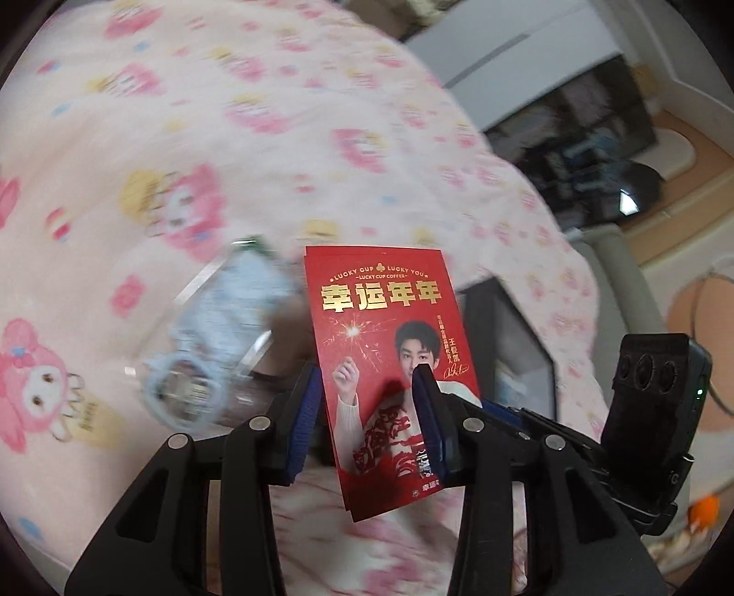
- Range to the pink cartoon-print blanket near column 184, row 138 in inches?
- 7.0 in
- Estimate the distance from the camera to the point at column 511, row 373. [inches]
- 19.2 in
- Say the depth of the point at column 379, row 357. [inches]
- 5.2 in
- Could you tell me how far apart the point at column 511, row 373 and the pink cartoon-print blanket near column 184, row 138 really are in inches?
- 24.1 in
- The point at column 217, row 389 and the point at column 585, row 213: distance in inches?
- 97.2 in
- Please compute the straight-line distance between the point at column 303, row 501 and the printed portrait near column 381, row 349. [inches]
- 5.7 in
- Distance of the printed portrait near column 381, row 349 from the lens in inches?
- 5.3 in
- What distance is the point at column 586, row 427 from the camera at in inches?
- 21.1 in
